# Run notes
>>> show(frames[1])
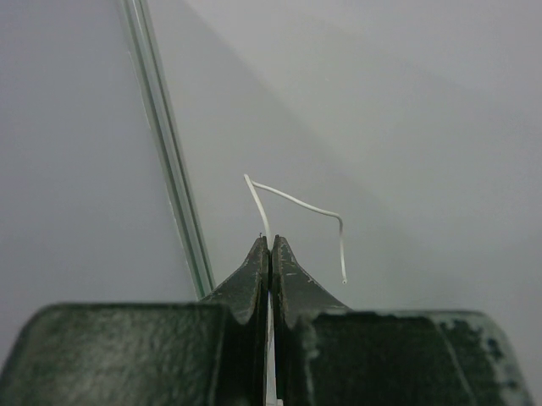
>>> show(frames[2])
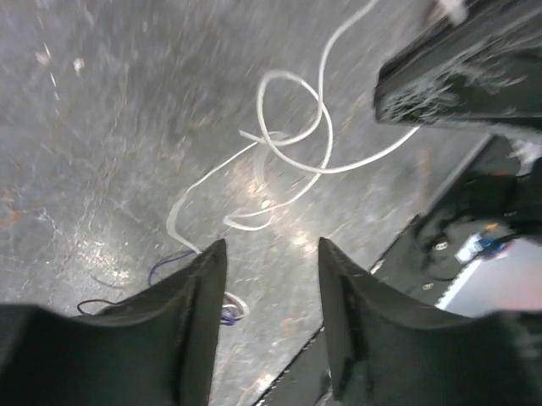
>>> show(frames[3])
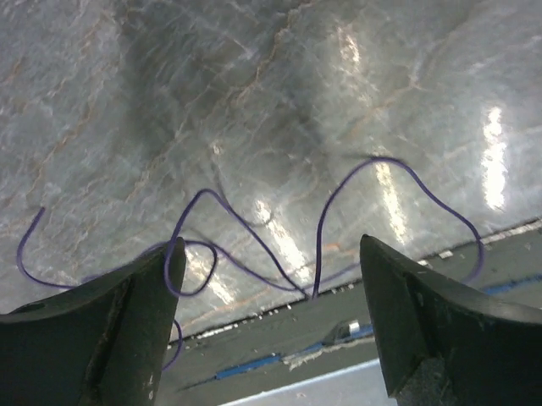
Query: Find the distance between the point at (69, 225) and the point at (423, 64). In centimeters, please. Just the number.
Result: 17.0
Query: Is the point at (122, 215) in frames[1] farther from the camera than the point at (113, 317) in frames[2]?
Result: Yep.
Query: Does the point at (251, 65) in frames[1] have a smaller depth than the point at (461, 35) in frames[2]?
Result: Nope.
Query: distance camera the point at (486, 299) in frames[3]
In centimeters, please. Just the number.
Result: 8.3
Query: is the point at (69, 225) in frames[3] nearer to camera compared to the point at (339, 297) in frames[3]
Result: Yep.
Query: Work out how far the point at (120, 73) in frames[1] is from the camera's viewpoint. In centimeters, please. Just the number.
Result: 47.9
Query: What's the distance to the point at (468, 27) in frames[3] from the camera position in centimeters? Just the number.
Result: 11.9
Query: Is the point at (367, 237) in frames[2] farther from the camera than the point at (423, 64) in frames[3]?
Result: Yep.
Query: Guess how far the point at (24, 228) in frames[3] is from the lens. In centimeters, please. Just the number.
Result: 15.6
